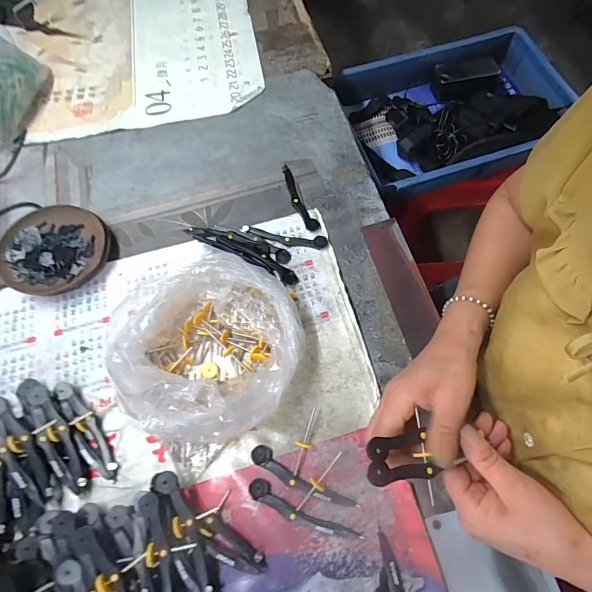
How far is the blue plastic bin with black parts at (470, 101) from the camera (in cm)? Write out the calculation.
Edge pixels: (357, 143), (572, 89)
Physical span ≈ 43.8 cm
Apparent span = √((572 − 357)² + (143 − 89)²) = 222 px
Focal length ≈ 380 px
Depth = focal length × physical span / apparent span = 380 × 43.8 / 222 = 75.0 cm
